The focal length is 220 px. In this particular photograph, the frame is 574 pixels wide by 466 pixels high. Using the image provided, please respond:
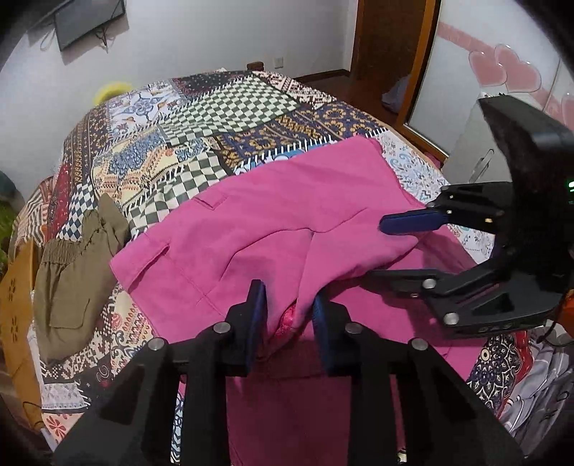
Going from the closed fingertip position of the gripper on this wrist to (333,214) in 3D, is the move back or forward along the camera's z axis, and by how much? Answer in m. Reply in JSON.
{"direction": "forward", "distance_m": 0.054}

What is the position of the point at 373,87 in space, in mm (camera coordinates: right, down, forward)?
(821, -1377, 1667)

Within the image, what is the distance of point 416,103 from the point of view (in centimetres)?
100.6

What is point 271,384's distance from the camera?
0.374 ft

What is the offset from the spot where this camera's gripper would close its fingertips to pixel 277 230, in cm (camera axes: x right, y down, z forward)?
(-0.8, -3.5, 2.9)

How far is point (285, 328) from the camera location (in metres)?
0.122

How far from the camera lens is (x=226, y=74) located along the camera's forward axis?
46.3 centimetres

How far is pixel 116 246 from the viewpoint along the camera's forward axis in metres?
0.192

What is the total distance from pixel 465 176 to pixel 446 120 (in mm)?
446

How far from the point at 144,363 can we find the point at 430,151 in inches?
59.50

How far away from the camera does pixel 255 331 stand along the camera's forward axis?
0.085 metres

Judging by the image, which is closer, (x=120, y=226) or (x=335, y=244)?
(x=335, y=244)

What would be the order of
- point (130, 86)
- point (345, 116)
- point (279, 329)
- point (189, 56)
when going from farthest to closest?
point (189, 56) > point (130, 86) > point (345, 116) > point (279, 329)

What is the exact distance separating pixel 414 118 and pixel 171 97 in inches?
52.41

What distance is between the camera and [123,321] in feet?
0.489

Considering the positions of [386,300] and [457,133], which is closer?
[386,300]

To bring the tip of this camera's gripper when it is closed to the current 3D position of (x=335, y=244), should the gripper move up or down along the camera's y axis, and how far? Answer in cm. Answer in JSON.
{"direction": "up", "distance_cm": 2.5}

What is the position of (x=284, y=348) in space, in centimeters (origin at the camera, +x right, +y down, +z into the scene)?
(-0.2, 7.3, 12.4)

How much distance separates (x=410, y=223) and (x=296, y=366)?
0.136m

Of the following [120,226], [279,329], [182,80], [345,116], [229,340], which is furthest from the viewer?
[182,80]

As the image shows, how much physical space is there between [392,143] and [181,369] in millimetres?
388

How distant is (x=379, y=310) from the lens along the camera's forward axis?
5.47 inches

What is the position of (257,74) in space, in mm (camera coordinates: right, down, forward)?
(-79, -407, 466)

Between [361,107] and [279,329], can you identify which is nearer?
[279,329]

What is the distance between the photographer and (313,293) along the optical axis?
126 millimetres

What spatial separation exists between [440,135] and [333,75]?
4.480ft

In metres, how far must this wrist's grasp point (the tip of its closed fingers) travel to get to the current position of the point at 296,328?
0.025
